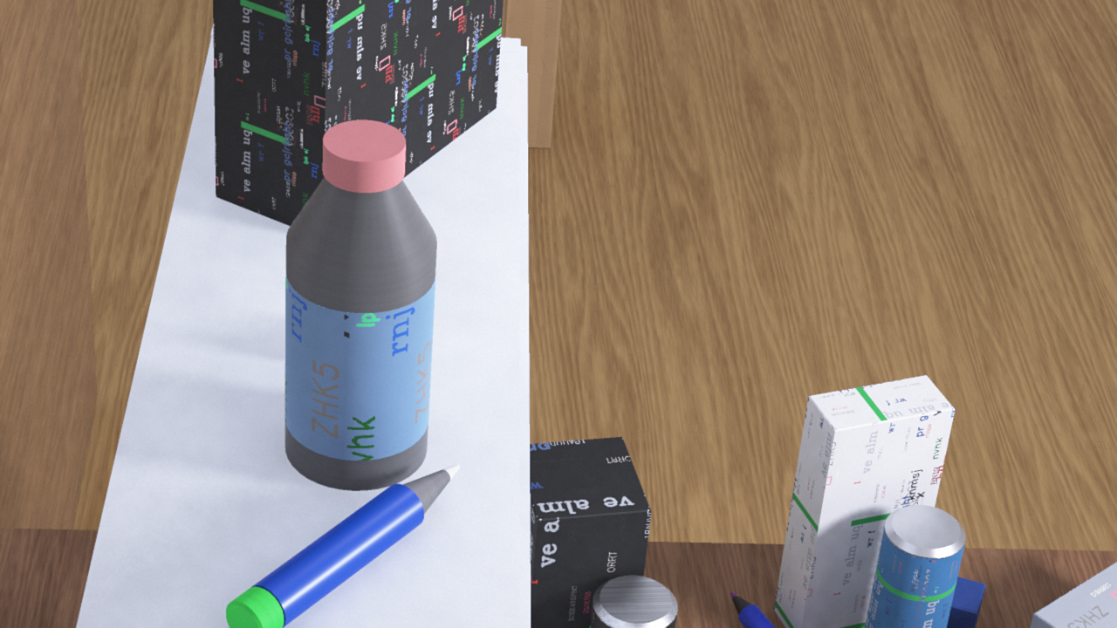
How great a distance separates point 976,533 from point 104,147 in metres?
1.462

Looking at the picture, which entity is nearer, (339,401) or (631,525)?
(339,401)

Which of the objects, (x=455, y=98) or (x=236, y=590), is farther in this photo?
(x=455, y=98)

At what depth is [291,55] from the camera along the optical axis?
1009 millimetres

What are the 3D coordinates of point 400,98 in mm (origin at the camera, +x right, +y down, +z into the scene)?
(-72, -98, 1070)

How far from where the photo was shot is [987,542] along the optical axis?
9.610 feet

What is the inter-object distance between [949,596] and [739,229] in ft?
6.485

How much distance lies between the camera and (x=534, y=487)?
1463mm

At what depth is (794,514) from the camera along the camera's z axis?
1.597 meters

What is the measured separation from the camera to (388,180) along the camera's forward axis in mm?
847

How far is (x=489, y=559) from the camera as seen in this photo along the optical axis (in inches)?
34.63

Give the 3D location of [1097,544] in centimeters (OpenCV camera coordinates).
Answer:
(67.6, 29.0, 294.2)

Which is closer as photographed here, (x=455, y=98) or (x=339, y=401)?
(x=339, y=401)

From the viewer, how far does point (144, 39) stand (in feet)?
12.629

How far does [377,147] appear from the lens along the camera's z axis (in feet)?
2.780

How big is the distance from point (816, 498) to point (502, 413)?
64.1 cm

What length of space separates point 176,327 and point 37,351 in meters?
1.537
